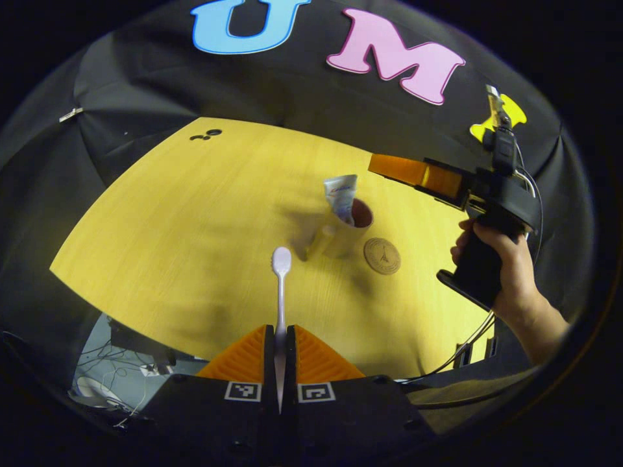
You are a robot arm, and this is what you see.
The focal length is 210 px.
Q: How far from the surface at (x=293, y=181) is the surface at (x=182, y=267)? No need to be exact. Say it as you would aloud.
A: Thirty-three centimetres.
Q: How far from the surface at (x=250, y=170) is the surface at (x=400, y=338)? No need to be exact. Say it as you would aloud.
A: Fifty-three centimetres.
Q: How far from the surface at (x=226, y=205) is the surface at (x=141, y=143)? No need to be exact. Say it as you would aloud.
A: Fifty-four centimetres.
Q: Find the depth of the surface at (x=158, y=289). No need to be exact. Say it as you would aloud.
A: Twenty-five centimetres.
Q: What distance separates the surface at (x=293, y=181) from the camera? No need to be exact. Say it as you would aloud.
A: Forty-nine centimetres.
